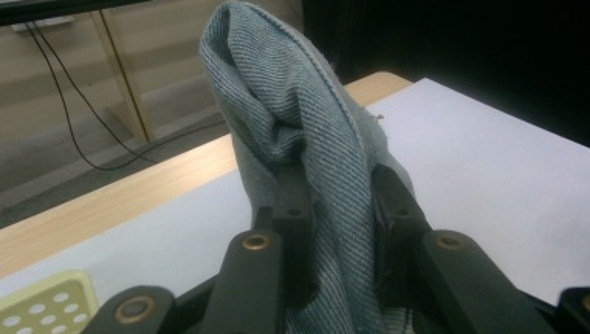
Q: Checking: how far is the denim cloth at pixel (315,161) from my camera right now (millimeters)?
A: Approximately 91 millimeters.
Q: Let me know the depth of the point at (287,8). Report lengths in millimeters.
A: Approximately 1696 millimeters.
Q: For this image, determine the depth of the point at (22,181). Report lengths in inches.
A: Approximately 53.6 inches.
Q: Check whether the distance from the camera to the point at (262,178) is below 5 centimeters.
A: No.
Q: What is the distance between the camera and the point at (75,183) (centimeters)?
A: Approximately 136.0 centimeters.
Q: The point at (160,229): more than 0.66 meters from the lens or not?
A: No.
